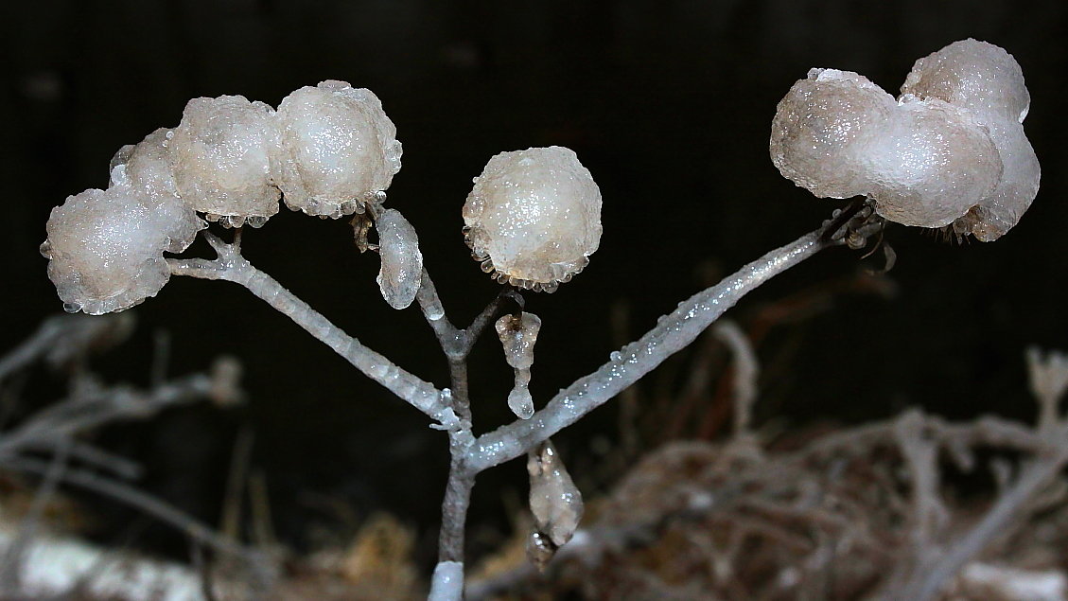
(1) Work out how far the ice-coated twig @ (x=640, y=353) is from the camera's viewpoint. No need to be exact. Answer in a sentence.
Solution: Judging by eye, the ice-coated twig @ (x=640, y=353) is 190 mm from the camera.
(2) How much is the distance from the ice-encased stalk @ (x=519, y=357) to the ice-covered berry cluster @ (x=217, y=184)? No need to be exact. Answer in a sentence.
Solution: The distance separating the ice-encased stalk @ (x=519, y=357) and the ice-covered berry cluster @ (x=217, y=184) is roughly 43 mm.
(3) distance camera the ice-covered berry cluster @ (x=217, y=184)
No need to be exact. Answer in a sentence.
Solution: From the lens, the ice-covered berry cluster @ (x=217, y=184) is about 177 mm away.
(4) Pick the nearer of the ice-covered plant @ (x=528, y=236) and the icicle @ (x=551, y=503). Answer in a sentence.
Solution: The nearer to the camera, of the ice-covered plant @ (x=528, y=236) and the icicle @ (x=551, y=503), is the ice-covered plant.
